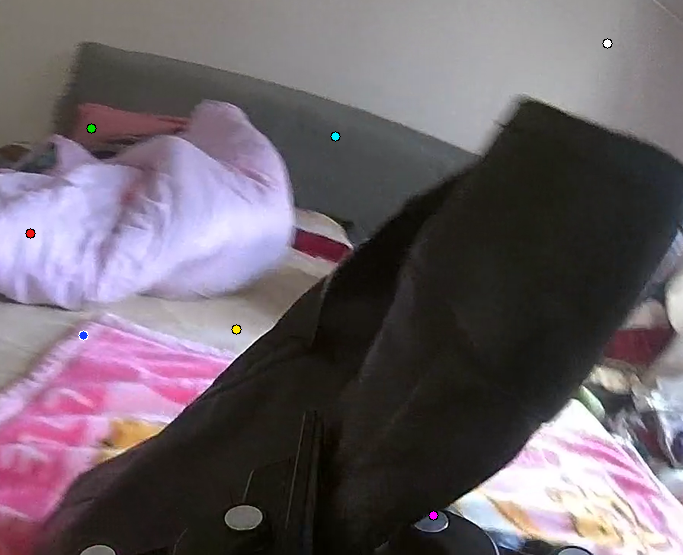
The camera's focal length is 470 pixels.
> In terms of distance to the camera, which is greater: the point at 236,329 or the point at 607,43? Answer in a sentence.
Of the point at 236,329 and the point at 607,43, the one farther from the camera is the point at 607,43.
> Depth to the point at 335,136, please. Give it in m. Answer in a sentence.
As far as I can tell, the point at 335,136 is 2.0 m from the camera.
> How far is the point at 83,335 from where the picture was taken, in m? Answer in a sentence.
Looking through the camera, the point at 83,335 is about 0.6 m away.
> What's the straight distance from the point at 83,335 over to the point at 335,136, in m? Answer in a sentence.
The vector from the point at 83,335 to the point at 335,136 has a length of 1.6 m.
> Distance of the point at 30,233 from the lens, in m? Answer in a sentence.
The point at 30,233 is at a depth of 0.6 m.
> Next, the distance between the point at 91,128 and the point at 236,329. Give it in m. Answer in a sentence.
The distance from the point at 91,128 to the point at 236,329 is 1.4 m.
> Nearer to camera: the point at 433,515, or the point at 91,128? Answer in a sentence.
When the point at 433,515 and the point at 91,128 are compared by distance to the camera, the closer is the point at 433,515.
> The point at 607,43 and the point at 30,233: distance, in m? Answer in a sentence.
The segment joining the point at 607,43 and the point at 30,233 has a length of 2.8 m.
